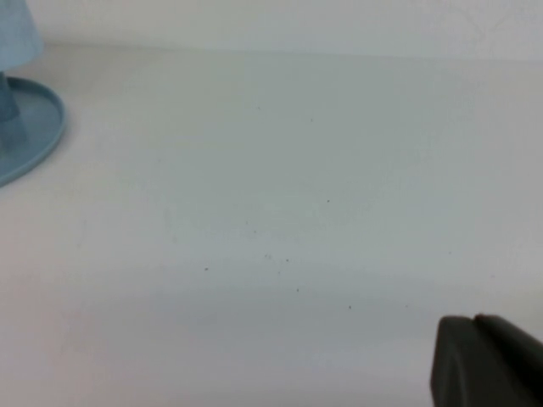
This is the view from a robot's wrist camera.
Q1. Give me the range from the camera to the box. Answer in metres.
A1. This photo doesn't show any box.

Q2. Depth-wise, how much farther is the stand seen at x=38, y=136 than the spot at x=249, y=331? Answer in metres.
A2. 0.121 m.

